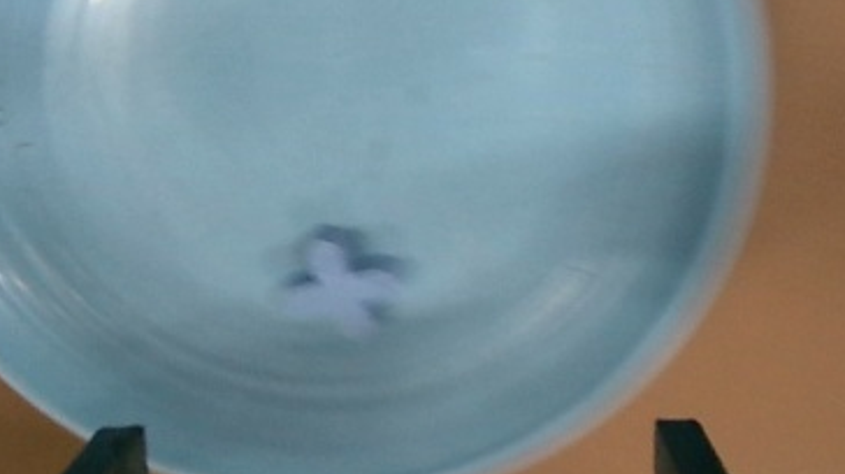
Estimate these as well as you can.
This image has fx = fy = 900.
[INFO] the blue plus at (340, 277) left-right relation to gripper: left
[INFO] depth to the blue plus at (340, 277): 9.0in
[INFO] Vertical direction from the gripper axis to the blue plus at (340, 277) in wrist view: up
